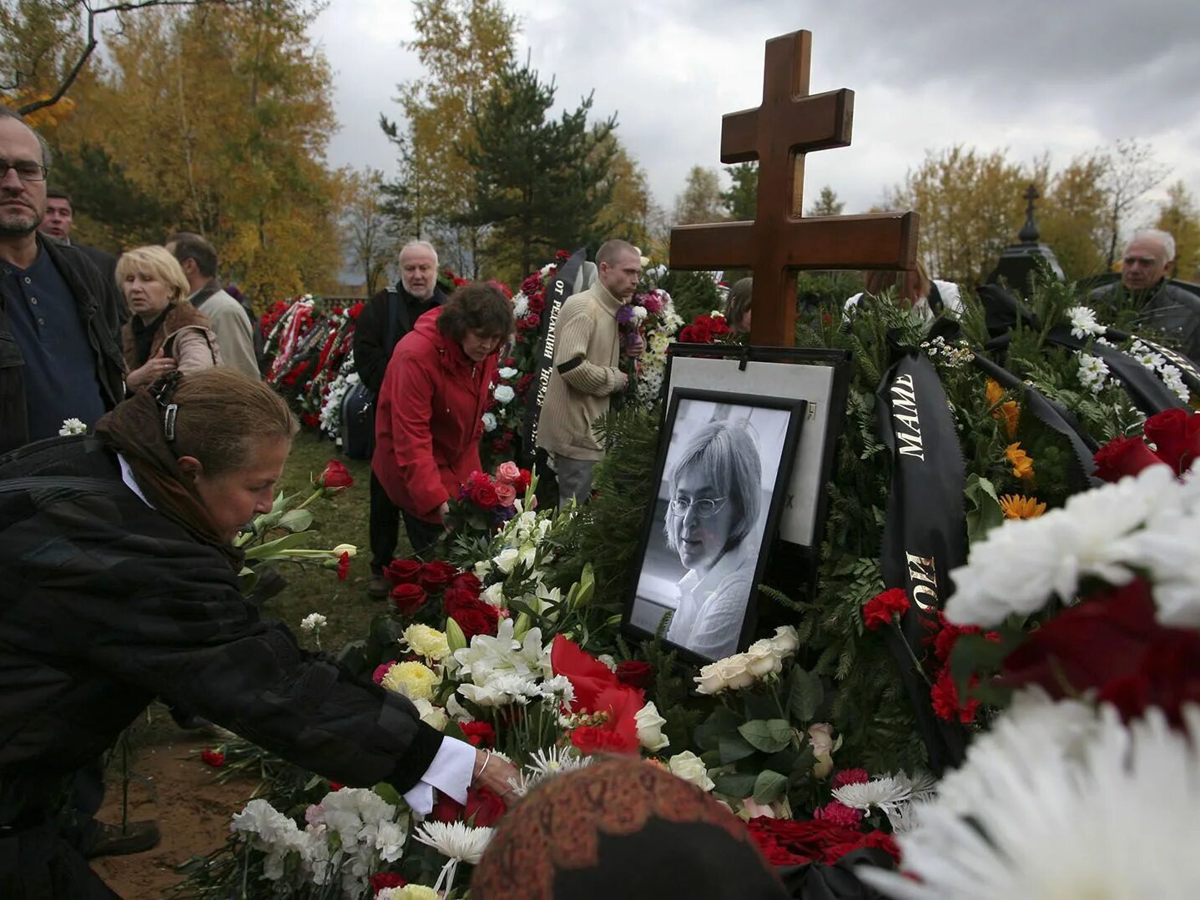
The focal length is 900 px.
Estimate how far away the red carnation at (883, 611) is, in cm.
178.6
